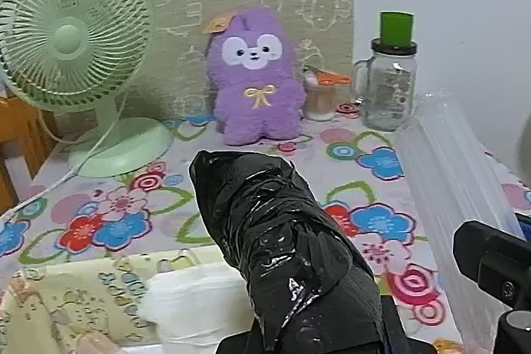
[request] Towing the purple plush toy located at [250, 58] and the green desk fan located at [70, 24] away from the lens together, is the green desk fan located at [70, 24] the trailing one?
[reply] yes
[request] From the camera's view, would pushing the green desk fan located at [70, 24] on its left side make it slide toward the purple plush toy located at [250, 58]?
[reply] yes
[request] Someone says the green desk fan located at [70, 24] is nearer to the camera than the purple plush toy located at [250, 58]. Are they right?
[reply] yes
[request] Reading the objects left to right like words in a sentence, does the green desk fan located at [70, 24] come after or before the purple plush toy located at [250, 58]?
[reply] before
